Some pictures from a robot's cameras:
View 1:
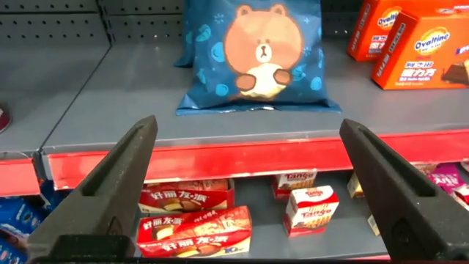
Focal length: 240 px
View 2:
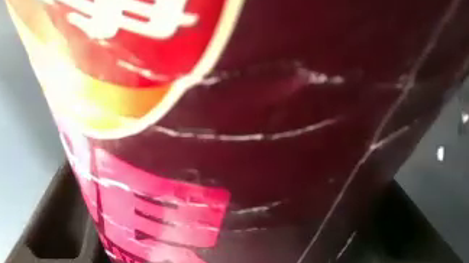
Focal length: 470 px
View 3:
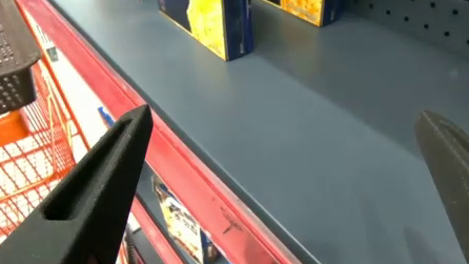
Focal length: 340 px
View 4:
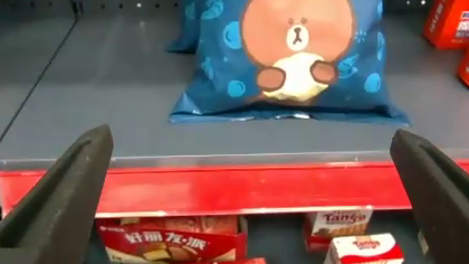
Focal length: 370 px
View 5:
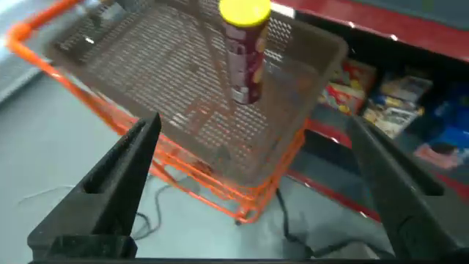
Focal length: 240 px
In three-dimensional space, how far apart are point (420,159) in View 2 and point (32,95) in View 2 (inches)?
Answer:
9.3
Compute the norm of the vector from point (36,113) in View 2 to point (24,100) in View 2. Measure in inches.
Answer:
0.6
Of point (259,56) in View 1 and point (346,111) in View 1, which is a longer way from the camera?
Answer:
point (346,111) in View 1
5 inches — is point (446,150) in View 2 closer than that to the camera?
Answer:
Nope
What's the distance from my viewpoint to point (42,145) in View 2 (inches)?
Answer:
11.1
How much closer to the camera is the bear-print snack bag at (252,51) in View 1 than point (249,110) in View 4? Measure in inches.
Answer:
2.7
